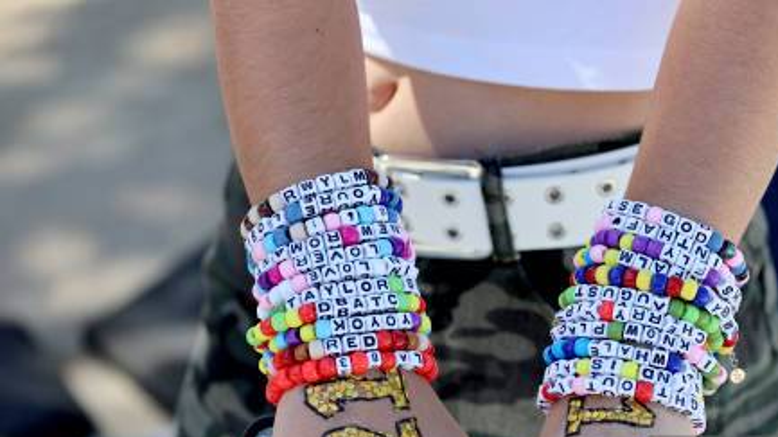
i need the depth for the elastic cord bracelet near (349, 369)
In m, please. It's about 1.013 meters away.
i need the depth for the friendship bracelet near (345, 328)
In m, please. It's about 1.016 meters away.
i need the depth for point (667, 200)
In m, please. It's about 1.033 meters away.
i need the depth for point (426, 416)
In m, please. It's about 1.021 meters away.
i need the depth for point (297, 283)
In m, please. It's about 1.028 meters away.
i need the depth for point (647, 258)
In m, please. It's about 1.023 meters away.
